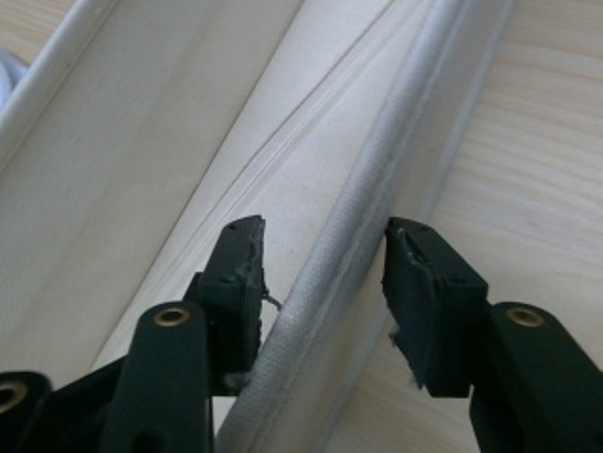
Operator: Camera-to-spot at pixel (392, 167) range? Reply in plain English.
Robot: 3.7 inches, roughly.
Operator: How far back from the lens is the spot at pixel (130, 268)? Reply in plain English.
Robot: 7.8 inches, roughly.
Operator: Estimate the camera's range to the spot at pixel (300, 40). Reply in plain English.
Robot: The depth is 8.8 inches.
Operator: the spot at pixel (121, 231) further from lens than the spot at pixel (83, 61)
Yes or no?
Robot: Yes.
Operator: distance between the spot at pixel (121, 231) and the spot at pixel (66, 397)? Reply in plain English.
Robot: The distance is about 5.5 inches.
